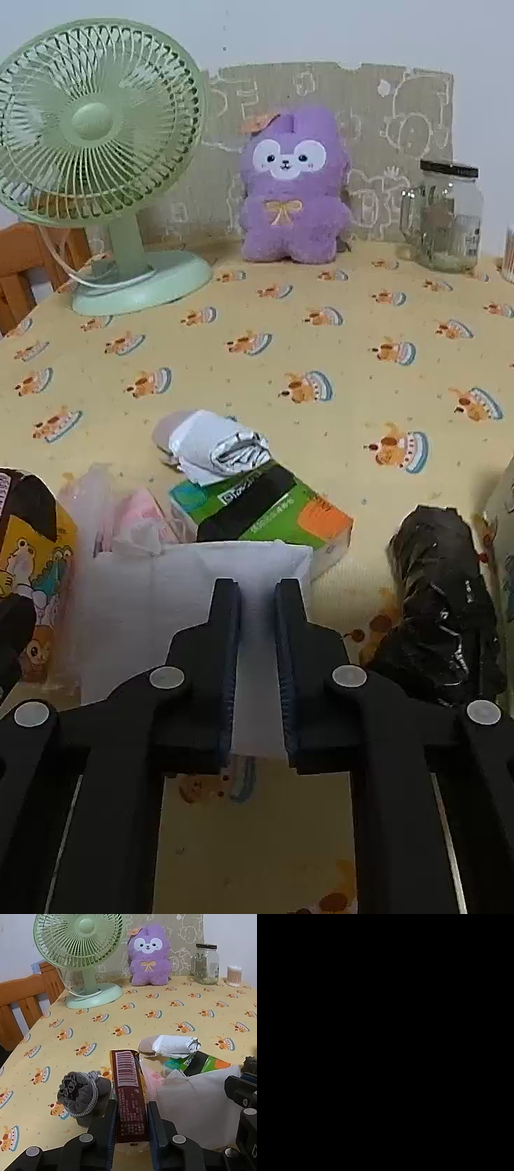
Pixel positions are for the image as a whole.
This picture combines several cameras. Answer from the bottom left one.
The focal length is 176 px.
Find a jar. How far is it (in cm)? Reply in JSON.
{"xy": [207, 963], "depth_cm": 46.4}
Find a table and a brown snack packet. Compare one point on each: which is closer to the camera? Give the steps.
Table: pixel (157, 1009), depth ≈ 38.3 cm
Brown snack packet: pixel (130, 1097), depth ≈ 11.3 cm
Compare the depths: 11.3 < 38.3
Closer: brown snack packet
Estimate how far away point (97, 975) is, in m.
0.610
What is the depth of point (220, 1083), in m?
0.131
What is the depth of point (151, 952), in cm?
46.9
